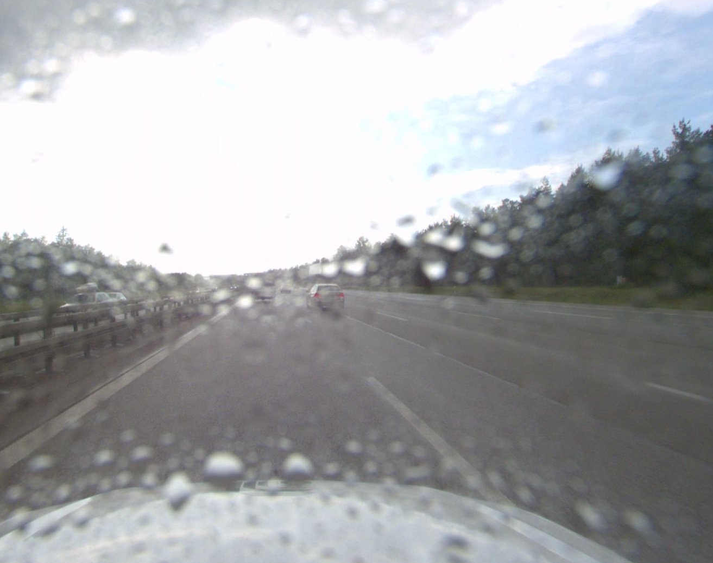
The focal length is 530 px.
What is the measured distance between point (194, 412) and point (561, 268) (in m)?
64.4

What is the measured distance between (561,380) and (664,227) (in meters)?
47.3

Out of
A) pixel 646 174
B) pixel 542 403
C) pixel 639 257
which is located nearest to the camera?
pixel 542 403

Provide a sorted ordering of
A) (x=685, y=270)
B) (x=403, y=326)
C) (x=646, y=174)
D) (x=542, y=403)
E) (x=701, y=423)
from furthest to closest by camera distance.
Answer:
1. (x=646, y=174)
2. (x=685, y=270)
3. (x=403, y=326)
4. (x=542, y=403)
5. (x=701, y=423)

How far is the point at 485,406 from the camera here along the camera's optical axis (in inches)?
266

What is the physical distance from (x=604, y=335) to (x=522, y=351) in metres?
4.69

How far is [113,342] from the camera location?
12.7 meters

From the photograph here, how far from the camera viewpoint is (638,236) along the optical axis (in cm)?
5076

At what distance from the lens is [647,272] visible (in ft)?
193

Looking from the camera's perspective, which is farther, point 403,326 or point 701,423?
point 403,326

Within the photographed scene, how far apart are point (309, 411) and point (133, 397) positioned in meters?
2.49

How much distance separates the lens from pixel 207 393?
23.3 ft

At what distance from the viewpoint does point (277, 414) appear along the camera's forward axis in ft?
20.0

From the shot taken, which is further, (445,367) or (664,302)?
(664,302)

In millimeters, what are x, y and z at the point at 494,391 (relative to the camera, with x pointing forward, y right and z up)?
(7661, 1772, -1477)

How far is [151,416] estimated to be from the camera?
19.0ft

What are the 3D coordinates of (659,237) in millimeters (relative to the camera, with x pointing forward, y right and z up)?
(49575, 24428, 3603)

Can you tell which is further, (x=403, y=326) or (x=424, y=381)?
(x=403, y=326)

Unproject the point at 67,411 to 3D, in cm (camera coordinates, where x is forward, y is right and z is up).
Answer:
(587, -355, -158)

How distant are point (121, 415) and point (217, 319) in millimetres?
17453

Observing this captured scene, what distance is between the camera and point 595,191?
197ft

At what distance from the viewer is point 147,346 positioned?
12555 mm

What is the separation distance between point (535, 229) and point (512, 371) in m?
56.9
